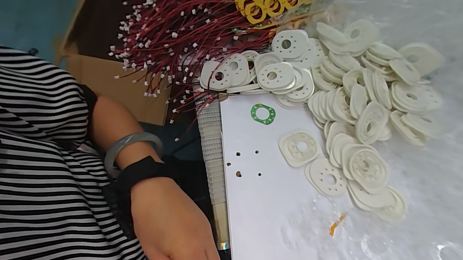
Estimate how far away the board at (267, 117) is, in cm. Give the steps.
Opposite edges: (251, 109), (274, 118)
Actual size ≈ 4.0 cm
Size in pixels = sqrt((274 - 251)^2 + (118 - 109)^2) = 25 px
Focal length ≈ 200 px
Depth = focal length * actual size / size in pixels = 200 * 4.0 / 25 = 32.0 cm
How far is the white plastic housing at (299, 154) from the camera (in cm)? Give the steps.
Opposite edges: (283, 155), (315, 139)
Actual size ≈ 5.4 cm
Size in pixels = sqrt((315 - 283)^2 + (155 - 139)^2) = 36 px
Depth = focal length * actual size / size in pixels = 200 * 5.4 / 36 = 30.0 cm
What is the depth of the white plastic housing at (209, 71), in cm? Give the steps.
Opposite edges: (200, 76), (232, 76)
Actual size ≈ 5.5 cm
Size in pixels = 232 - 200 = 32 px
Depth = focal length * actual size / size in pixels = 200 * 5.5 / 32 = 34.4 cm
